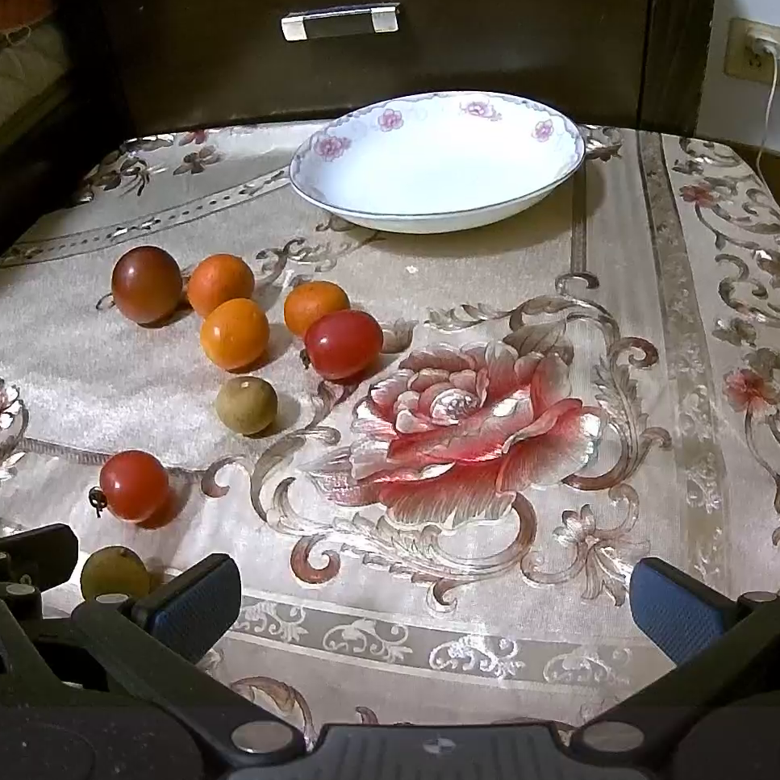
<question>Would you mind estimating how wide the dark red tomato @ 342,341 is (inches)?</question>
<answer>1.3 inches</answer>
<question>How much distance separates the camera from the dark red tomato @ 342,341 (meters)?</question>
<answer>0.246 meters</answer>
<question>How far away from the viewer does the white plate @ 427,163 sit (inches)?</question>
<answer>14.6 inches</answer>
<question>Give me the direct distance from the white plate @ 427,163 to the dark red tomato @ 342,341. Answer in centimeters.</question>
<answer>18.8 centimeters</answer>
